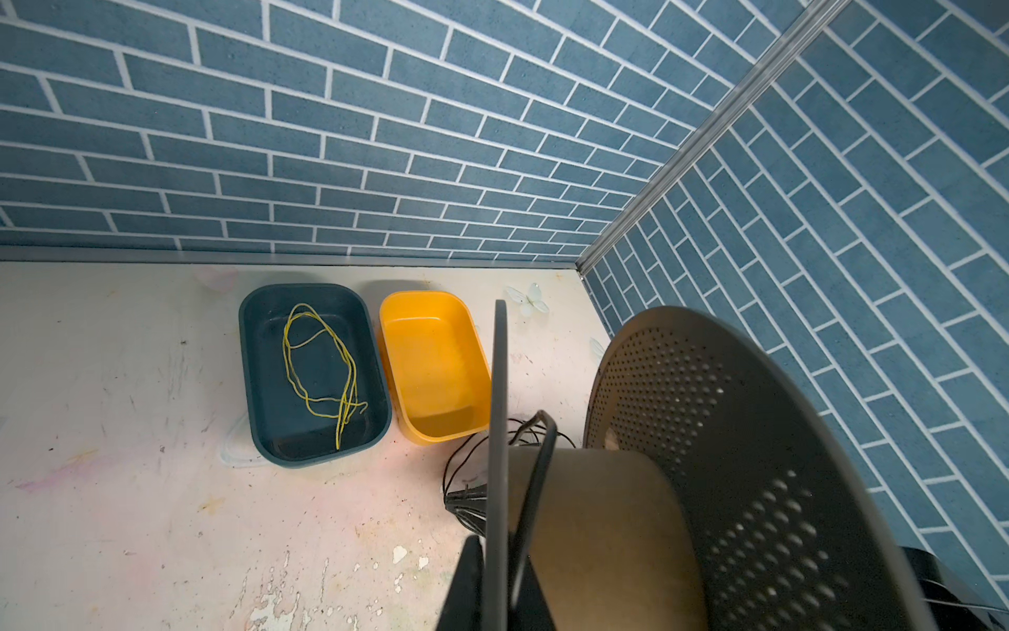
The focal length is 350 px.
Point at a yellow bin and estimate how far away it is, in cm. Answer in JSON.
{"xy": [432, 351], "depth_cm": 64.3}
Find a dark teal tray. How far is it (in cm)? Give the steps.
Pixel: (292, 437)
Opposite edges: (301, 284), (326, 460)
Size in pixels = √((326 − 301)² + (460 − 284)²) = 178 px
Actual size ≈ 24.2 cm
Depth = focal length × actual size ÷ size in pixels = 350 × 24.2 ÷ 178 = 47.6 cm
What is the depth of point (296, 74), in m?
0.407
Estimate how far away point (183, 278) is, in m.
0.512
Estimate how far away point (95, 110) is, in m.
0.374
